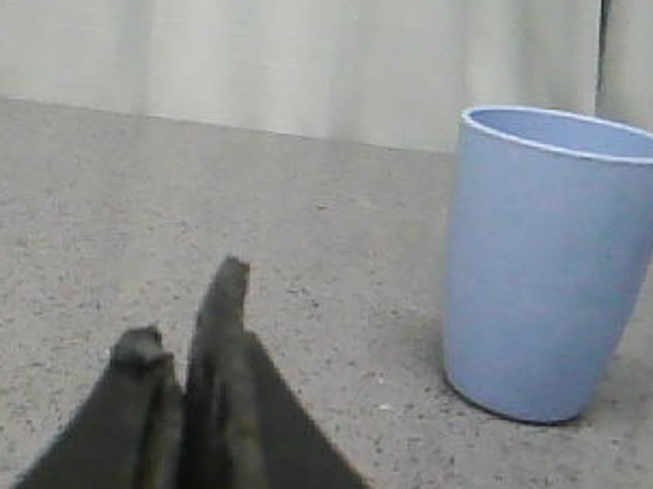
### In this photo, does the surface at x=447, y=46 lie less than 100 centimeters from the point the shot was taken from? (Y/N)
Y

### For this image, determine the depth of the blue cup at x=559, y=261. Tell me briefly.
Somewhere near 38.0 centimeters.

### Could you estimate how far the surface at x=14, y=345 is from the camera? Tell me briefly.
It's about 39.3 centimeters away.

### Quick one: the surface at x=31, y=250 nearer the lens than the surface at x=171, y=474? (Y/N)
N

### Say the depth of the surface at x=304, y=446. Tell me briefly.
9.5 centimeters, roughly.

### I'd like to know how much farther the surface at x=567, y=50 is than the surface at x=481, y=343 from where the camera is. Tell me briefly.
Approximately 39.3 centimeters.

